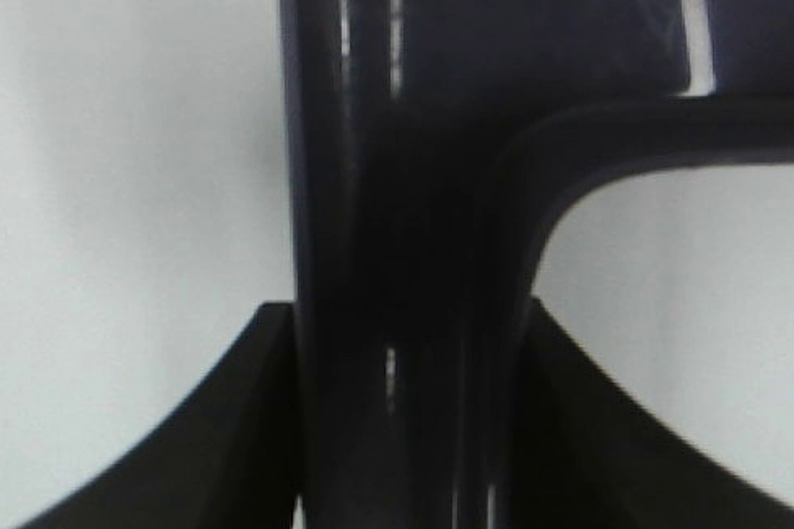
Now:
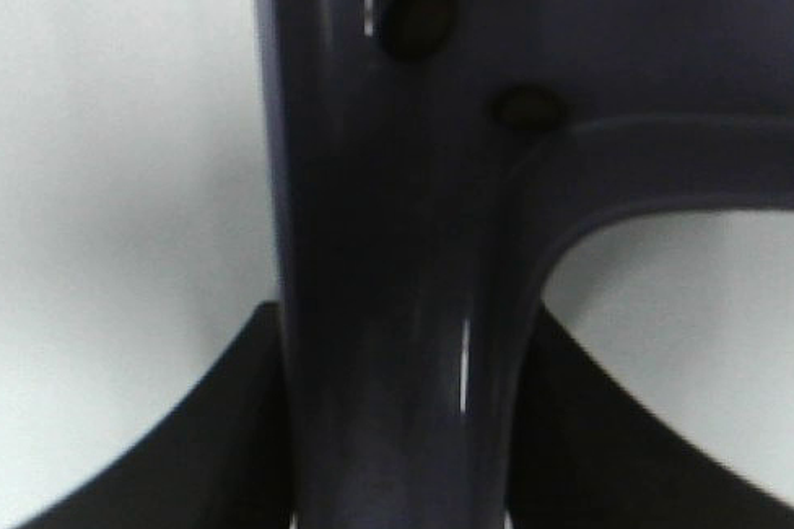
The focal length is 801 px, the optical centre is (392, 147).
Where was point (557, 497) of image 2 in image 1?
on the gripper
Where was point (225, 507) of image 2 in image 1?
on the gripper
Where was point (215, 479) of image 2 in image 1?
on the gripper
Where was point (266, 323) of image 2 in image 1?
on the gripper
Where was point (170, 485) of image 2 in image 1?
on the gripper
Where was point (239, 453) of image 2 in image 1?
on the gripper
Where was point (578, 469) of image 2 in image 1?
on the gripper
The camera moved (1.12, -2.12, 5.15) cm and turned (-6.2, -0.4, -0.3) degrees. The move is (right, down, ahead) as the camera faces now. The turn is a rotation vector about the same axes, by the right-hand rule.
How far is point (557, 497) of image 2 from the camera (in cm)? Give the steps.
Match in image 1: it moves with the camera, so can't triangulate
Depth ≈ 9.0 cm
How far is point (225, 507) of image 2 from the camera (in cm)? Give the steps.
Match in image 1: it moves with the camera, so can't triangulate
Depth ≈ 7.4 cm
